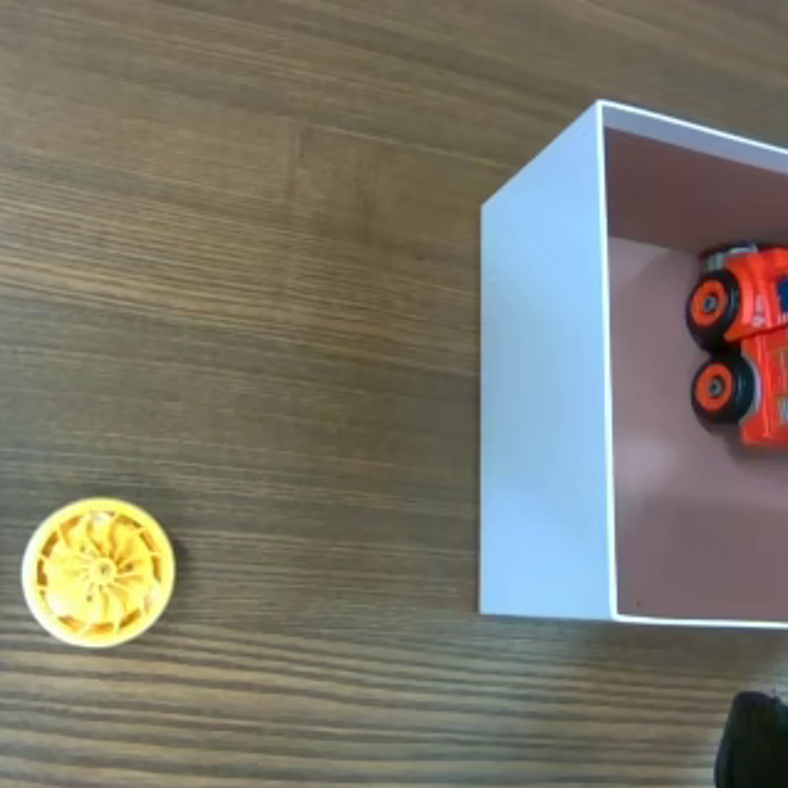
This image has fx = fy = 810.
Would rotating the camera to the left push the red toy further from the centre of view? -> yes
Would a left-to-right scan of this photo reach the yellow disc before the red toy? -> yes
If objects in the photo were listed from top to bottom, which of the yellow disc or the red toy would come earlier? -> the red toy
